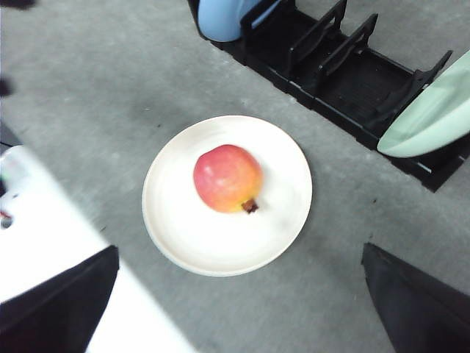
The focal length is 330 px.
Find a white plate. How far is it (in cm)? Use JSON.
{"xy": [211, 243], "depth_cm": 38.6}
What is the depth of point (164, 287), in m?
0.380
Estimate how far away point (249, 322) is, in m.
0.352
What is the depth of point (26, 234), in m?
0.433
